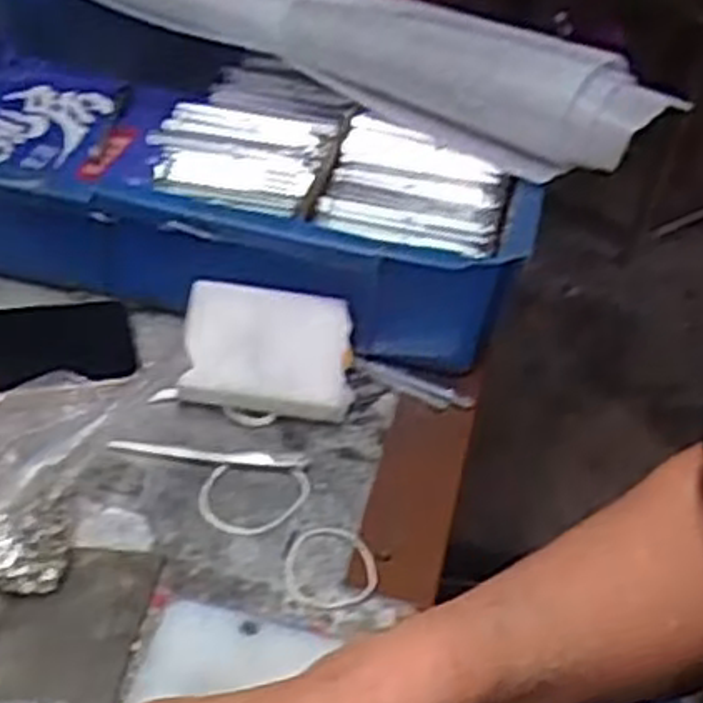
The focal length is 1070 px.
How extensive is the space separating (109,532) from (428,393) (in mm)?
175

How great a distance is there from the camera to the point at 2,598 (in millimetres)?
416

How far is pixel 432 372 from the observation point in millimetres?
556

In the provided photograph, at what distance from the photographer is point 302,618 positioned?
0.43m

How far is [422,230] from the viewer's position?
54.9 cm

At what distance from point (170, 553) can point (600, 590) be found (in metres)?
0.18

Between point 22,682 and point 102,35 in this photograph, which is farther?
point 102,35

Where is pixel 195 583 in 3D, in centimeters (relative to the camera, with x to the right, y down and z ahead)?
(-6.5, 9.6, 43.8)

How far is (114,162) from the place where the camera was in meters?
0.70

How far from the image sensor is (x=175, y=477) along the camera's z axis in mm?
489

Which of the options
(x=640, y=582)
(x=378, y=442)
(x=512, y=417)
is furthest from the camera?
(x=512, y=417)

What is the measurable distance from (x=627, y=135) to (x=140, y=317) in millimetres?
267

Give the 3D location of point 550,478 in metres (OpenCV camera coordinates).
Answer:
(0.259, 0.167, 1.416)

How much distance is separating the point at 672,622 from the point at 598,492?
1.08 metres

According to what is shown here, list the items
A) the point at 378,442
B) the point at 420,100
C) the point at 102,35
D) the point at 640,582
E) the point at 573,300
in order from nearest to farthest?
the point at 640,582 < the point at 378,442 < the point at 420,100 < the point at 102,35 < the point at 573,300

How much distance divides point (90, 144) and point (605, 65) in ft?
1.10

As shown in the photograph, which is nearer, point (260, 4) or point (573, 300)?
point (260, 4)

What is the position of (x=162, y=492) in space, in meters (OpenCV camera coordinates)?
(-0.086, 0.064, 0.481)

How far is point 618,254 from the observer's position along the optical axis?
169.5 centimetres

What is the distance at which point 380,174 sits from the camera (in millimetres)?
592

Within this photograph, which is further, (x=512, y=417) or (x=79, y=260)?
(x=512, y=417)

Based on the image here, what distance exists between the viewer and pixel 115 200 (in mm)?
528

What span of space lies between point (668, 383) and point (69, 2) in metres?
1.10
